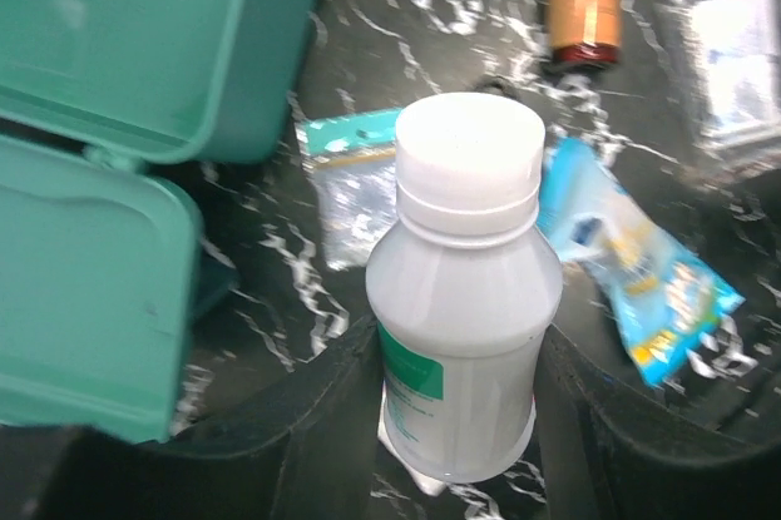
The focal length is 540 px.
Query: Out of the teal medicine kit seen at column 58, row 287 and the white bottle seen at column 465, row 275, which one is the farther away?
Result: teal medicine kit
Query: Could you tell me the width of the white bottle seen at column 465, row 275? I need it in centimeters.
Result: 4.2
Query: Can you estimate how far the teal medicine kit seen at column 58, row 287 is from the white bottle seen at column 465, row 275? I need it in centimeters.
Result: 28.7
